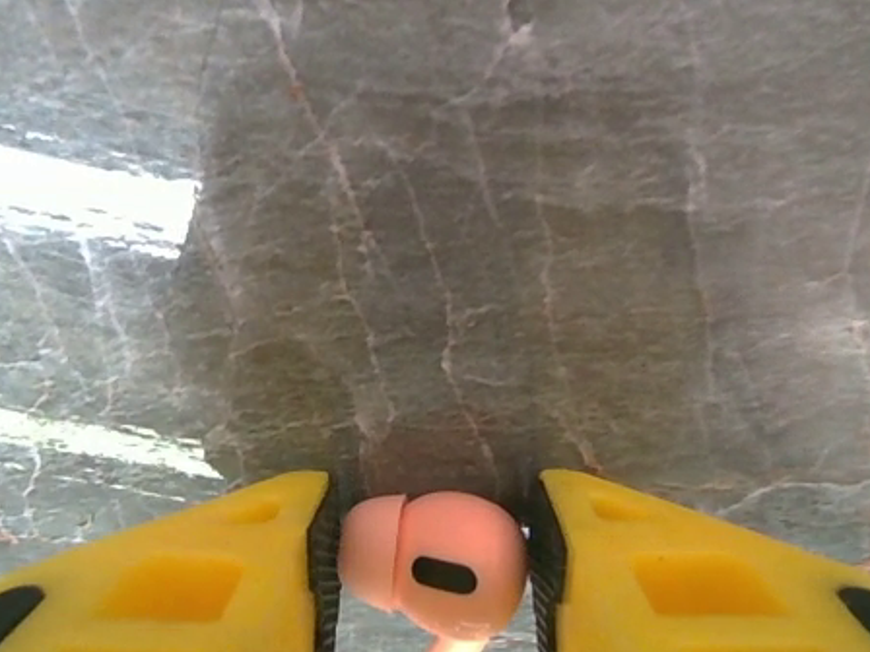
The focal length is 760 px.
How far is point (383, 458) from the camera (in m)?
0.089
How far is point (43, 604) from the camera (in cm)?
6.0
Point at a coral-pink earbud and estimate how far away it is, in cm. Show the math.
Position in the image: (435, 555)
Edges: (381, 497), (498, 632)
Apparent span = sqrt((498 - 381)^2 + (632 - 497)^2) = 179 px
Real span ≈ 2.0 cm
Distance = focal length * real span / apparent span = 760 * 2.0 / 179 = 8.5 cm
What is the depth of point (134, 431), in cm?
8.7
